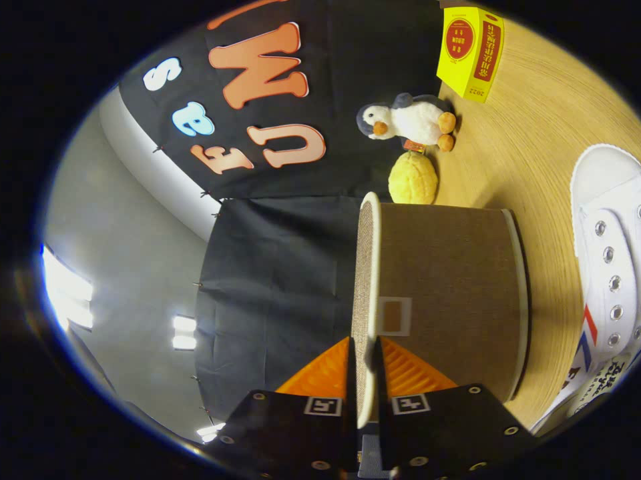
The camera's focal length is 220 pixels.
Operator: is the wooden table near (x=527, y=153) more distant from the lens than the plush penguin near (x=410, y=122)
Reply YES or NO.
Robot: NO.
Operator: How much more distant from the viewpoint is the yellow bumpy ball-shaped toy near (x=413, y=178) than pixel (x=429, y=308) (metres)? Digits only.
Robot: 0.317
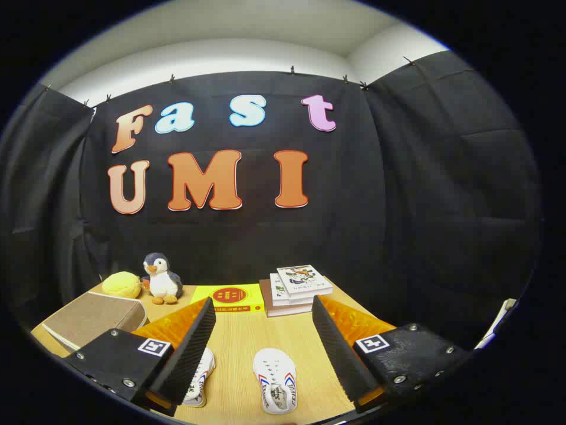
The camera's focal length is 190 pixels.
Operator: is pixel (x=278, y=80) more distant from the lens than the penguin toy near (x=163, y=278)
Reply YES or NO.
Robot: YES.
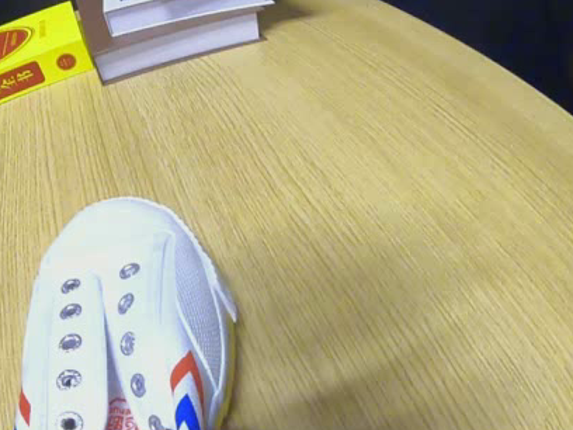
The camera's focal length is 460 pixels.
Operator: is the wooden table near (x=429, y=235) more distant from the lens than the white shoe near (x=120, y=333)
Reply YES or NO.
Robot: YES.
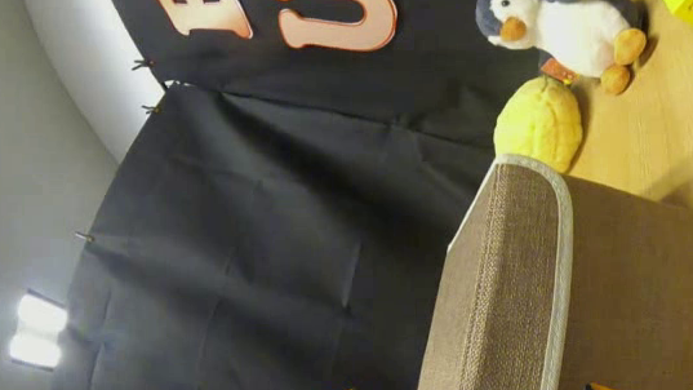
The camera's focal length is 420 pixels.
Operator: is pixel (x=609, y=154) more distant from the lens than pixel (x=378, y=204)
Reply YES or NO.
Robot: NO.
